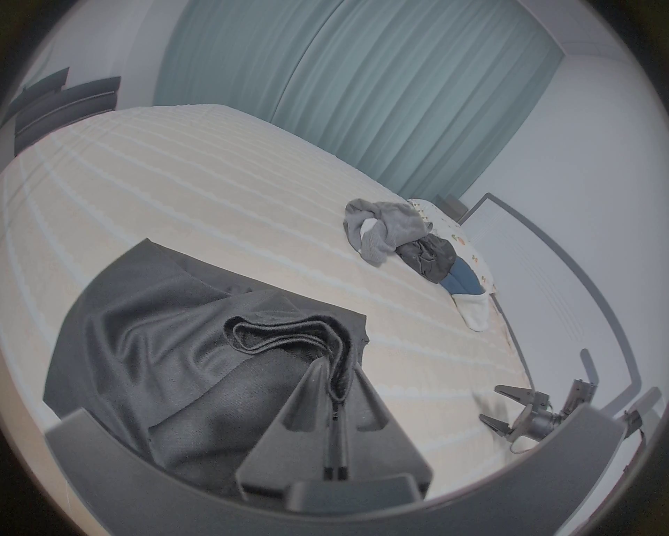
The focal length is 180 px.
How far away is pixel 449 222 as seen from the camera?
98.7 cm

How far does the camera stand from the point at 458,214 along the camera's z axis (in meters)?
1.221

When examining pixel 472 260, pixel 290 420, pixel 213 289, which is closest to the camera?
pixel 290 420

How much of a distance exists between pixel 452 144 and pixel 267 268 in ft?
5.529

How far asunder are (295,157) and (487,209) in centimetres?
128.8

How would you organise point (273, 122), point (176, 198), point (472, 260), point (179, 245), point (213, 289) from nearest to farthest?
point (213, 289) < point (179, 245) < point (176, 198) < point (472, 260) < point (273, 122)

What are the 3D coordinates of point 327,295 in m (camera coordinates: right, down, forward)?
(-0.009, 0.039, 0.262)

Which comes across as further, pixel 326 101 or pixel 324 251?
pixel 326 101

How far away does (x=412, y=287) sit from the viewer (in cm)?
40.7

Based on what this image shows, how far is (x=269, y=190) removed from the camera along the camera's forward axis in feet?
1.238

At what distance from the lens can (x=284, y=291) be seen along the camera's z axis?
0.225 metres

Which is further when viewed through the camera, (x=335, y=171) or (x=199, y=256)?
(x=335, y=171)

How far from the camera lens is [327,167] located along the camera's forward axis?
0.739 metres

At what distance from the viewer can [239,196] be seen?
1.018ft

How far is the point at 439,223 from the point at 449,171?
2.848 feet

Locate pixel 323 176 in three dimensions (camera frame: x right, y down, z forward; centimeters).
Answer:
(-3.9, -34.4, 63.0)

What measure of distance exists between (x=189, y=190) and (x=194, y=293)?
9.01 inches

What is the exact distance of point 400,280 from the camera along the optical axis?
39.7 centimetres

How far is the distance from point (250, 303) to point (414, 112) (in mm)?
1596

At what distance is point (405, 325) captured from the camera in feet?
0.999

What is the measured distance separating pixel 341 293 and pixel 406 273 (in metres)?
0.233

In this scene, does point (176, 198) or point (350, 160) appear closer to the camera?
point (176, 198)

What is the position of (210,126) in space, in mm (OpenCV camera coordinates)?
(-472, -543, 492)
